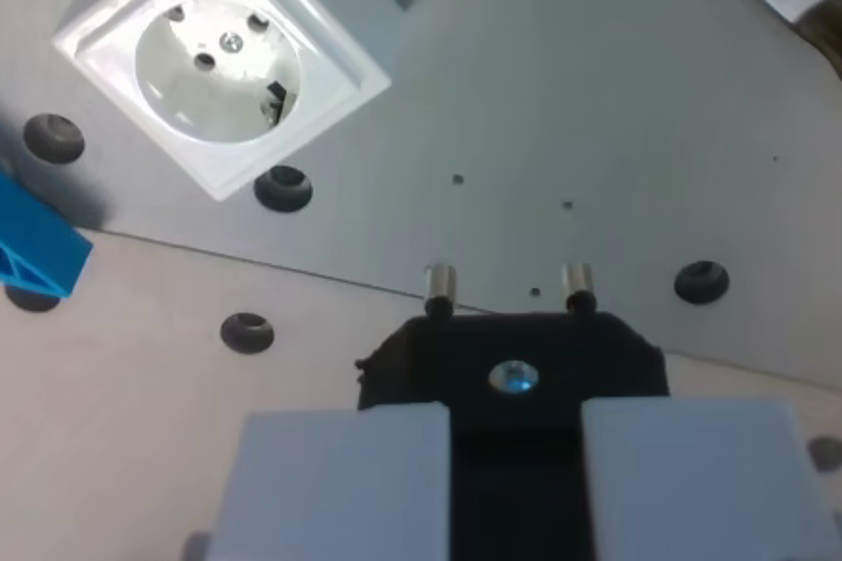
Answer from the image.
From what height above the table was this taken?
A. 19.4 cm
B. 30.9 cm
B.
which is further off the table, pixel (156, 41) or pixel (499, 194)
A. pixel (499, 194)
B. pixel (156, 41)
B.
